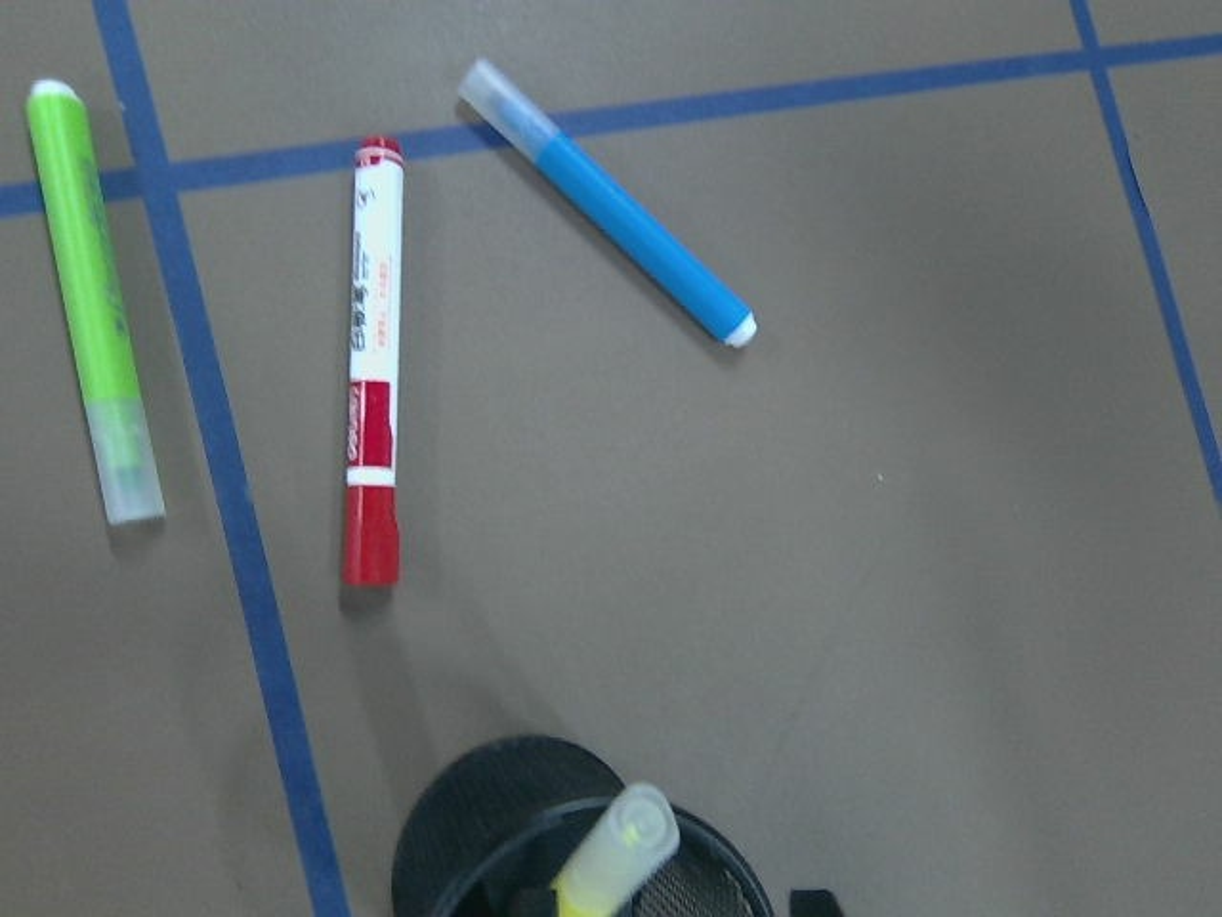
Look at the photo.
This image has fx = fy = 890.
- Kindly provide the distance between the blue pen at pixel (489, 94) and the green pen at pixel (58, 113).
- 133 mm
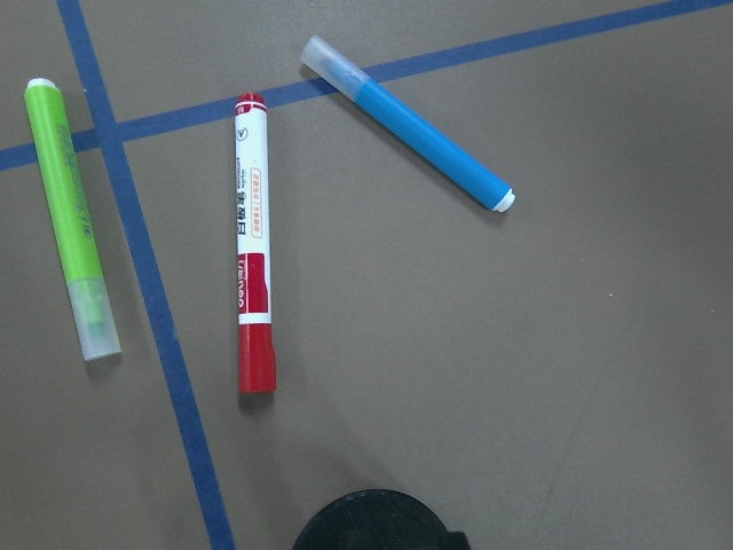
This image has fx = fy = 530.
- Kindly provide the distance between the blue pen at pixel (487, 188) and the green pen at pixel (44, 100).
- 217 mm
